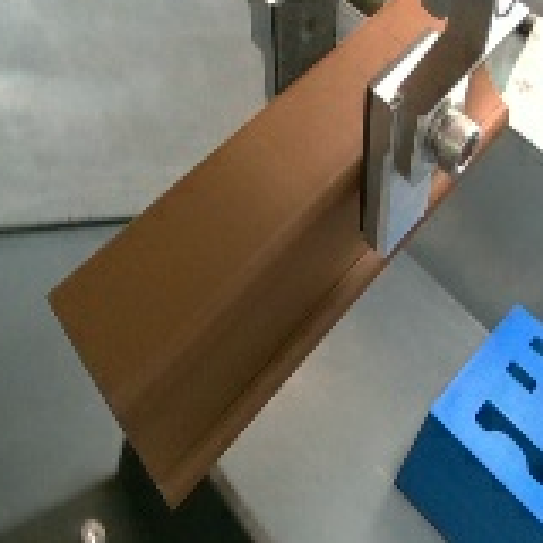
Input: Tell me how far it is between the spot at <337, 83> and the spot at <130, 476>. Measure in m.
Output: 0.169 meters
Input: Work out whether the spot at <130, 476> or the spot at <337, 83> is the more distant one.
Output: The spot at <130, 476>
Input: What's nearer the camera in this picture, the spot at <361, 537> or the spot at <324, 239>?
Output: The spot at <324, 239>
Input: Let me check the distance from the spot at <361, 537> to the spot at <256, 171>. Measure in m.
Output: 0.209 meters
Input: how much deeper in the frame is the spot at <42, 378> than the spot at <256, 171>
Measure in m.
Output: 0.146 meters
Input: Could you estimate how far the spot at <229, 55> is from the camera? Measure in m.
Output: 0.525 meters
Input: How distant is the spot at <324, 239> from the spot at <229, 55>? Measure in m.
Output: 0.406 meters
